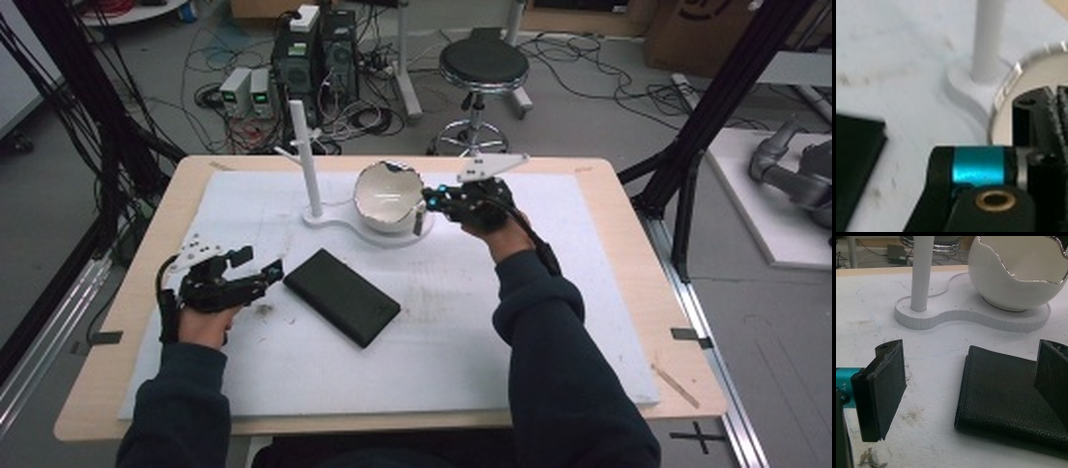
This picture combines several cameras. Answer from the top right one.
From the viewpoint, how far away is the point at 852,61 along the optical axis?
1.323 ft

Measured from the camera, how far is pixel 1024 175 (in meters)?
0.09

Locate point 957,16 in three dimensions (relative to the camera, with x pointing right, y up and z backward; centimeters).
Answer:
(0.7, 9.6, -46.5)

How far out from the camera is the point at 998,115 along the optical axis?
25.5 cm

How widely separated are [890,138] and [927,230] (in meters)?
0.26

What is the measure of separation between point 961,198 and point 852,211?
216 millimetres

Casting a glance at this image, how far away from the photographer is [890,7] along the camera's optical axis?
1.545ft

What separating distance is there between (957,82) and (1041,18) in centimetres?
15.3

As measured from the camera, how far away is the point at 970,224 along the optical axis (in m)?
0.07

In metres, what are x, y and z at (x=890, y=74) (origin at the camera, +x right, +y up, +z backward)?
(-0.048, 0.033, -0.392)

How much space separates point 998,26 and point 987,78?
0.04 m

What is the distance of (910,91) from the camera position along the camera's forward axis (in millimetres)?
377

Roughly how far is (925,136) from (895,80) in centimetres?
6.8

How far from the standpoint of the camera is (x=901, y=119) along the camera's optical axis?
35.2 centimetres

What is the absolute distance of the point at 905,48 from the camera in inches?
16.53

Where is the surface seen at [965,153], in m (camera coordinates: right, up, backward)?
(0.003, -0.008, -0.096)

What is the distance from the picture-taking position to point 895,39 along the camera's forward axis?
16.88 inches

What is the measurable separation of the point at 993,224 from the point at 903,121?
28.4cm
